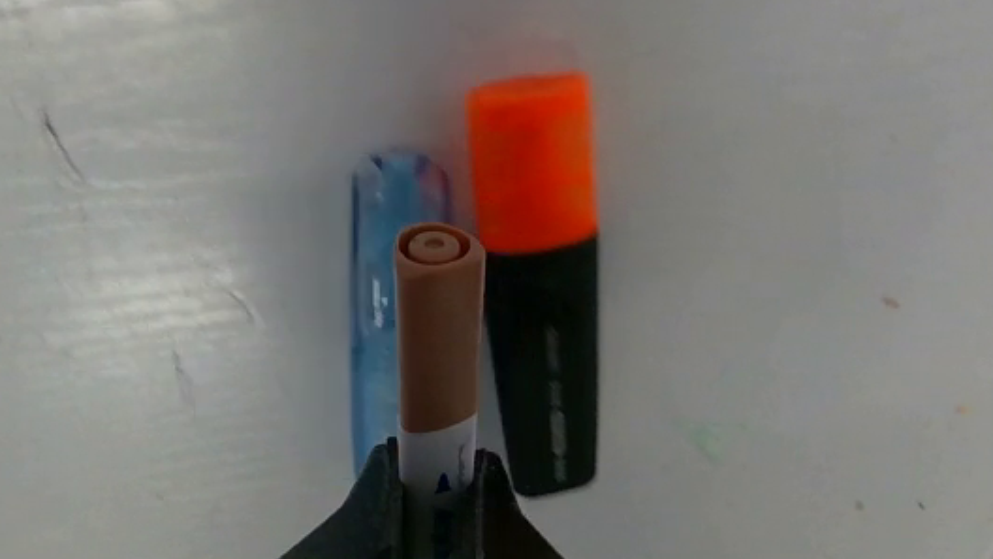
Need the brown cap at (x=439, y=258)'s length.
3.0 cm
